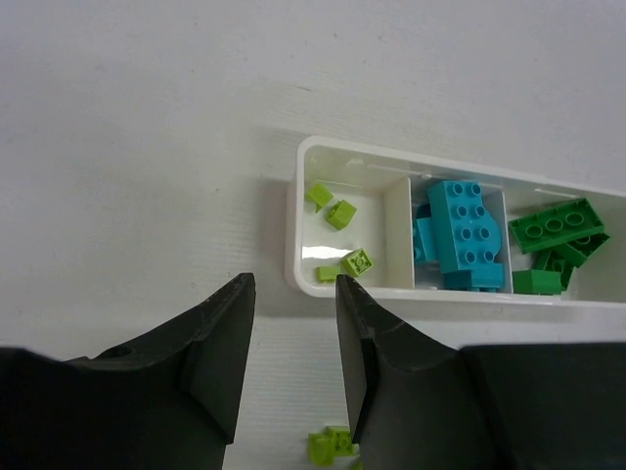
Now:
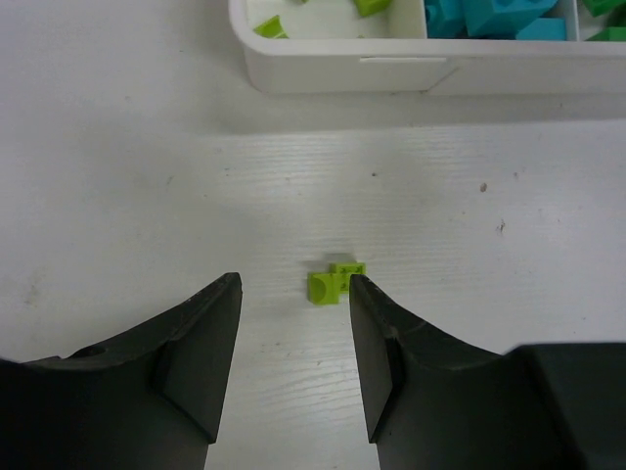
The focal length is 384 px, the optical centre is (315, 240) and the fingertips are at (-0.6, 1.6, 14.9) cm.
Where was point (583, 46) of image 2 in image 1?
[513, 299]
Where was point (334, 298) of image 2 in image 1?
[330, 459]
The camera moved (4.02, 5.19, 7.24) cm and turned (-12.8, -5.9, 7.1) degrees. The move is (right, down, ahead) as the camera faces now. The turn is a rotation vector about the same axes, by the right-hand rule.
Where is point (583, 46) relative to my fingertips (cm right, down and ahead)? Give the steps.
Match in image 1: (513, 299)
Lens distortion: small
With the camera's turn undone = (513, 299) rotated by (12.8, 5.9, -7.1) degrees = (566, 185)
Parallax in y = 185 - 46 = 139 px
Pixels from centre = 185 - 240 = -55 px
Depth = (focal length * move down - pixels from centre * move ahead) / parallax = (384 * 5.19 - (-55) * 7.24) / 139 = (1992.96 - (-398.2)) / 139 = 2391.16 / 139 = 17.2 cm
Right of the camera: about 12.2 cm
Down from the camera: about -8.8 cm
Offset = (right, down, depth) - fingertips = (12.2, -8.8, 17.2) - (-0.6, 1.6, 14.9) = (12.8, -10.4, 2.3) cm
Between the fingers? no
